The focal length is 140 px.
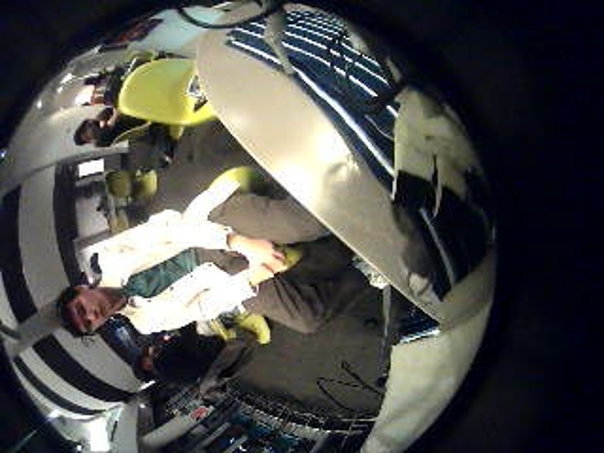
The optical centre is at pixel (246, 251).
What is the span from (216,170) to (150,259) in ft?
3.298

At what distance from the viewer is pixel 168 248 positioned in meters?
0.483

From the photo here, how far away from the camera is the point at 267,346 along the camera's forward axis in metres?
1.526

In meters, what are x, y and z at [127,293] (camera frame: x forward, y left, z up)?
(0.440, 0.467, -0.168)

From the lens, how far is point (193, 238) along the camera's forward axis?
462 millimetres

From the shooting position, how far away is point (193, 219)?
1.563ft

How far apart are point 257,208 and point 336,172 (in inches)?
12.43

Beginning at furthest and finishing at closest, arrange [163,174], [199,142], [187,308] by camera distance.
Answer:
[163,174]
[199,142]
[187,308]

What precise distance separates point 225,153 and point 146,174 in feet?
5.918

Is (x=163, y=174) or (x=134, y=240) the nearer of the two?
(x=134, y=240)

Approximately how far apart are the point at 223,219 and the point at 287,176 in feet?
1.151

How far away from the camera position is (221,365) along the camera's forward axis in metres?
0.820

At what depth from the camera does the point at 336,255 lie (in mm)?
747

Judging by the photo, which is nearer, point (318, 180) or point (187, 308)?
point (318, 180)

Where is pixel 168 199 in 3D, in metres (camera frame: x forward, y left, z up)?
(1.789, 1.093, 0.742)

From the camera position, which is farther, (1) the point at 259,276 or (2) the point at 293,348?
(2) the point at 293,348

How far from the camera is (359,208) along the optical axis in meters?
0.096

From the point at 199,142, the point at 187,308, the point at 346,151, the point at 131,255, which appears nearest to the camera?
the point at 346,151

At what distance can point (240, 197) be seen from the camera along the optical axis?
43.3 cm

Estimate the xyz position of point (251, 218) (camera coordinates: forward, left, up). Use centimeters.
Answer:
(41.4, -1.8, 9.9)

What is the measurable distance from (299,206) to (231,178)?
28.6 cm

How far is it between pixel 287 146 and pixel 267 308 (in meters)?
0.469

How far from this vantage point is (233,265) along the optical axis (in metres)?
0.513
